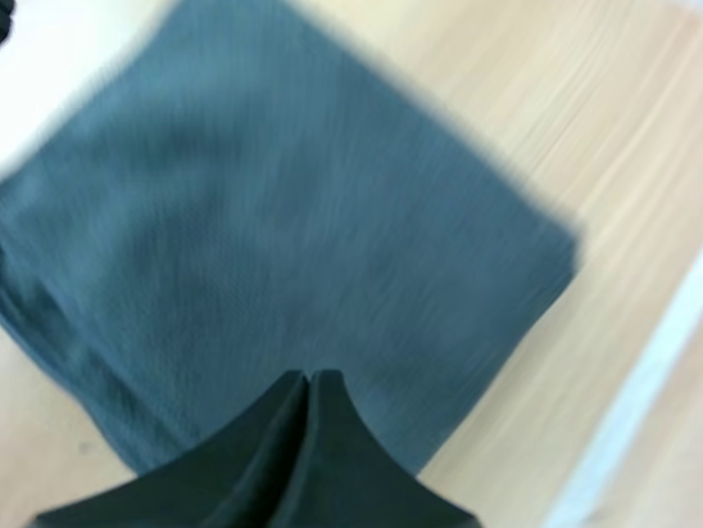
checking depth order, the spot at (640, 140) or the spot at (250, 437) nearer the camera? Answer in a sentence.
I'd say the spot at (250, 437).
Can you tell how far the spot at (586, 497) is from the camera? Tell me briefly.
Somewhere near 19 cm.
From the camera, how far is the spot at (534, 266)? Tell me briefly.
Roughly 18 cm from the viewpoint.
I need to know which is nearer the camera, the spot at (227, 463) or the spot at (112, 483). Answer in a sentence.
The spot at (227, 463) is in front.
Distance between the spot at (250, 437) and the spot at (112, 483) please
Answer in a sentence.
That's roughly 14 cm.
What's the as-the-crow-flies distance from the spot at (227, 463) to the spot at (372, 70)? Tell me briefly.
Best guess: 17 cm.
